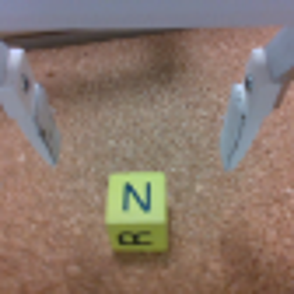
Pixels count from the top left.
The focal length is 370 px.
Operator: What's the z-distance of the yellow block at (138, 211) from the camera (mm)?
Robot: Approximately 203mm.
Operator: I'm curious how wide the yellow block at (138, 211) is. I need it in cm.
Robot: Approximately 3.3cm.
